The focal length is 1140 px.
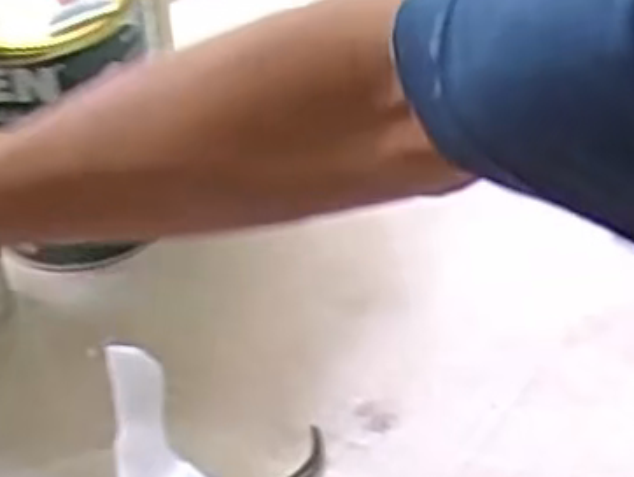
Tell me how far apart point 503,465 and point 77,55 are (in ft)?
1.31

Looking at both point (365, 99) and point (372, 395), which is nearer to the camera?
point (365, 99)

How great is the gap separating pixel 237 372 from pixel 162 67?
0.46 m

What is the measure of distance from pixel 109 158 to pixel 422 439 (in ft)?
1.44

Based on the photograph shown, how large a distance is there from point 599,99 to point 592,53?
0.01 m

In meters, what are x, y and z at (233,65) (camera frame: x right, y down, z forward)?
(-0.029, -0.059, 0.389)

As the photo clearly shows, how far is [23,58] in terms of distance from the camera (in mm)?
774

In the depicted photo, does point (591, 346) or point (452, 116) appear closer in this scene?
point (452, 116)

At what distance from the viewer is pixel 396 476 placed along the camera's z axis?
0.77 m

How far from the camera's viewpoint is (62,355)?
864 mm

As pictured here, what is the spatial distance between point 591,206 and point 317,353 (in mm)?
527

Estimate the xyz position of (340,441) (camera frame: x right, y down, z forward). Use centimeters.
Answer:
(1.6, 13.9, 78.7)

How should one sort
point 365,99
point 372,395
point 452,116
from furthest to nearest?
point 372,395 > point 365,99 > point 452,116

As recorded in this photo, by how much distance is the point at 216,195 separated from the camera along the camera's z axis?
1.359 ft

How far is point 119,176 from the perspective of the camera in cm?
41.8

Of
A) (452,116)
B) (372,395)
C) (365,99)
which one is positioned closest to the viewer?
(452,116)

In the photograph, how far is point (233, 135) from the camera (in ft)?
1.30

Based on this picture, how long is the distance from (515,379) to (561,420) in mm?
45

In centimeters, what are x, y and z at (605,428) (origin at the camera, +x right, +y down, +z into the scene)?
(19.6, 12.9, 79.0)

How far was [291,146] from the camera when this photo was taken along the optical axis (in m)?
0.39

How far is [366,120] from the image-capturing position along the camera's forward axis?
37.8 centimetres

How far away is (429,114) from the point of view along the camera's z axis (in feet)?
1.16
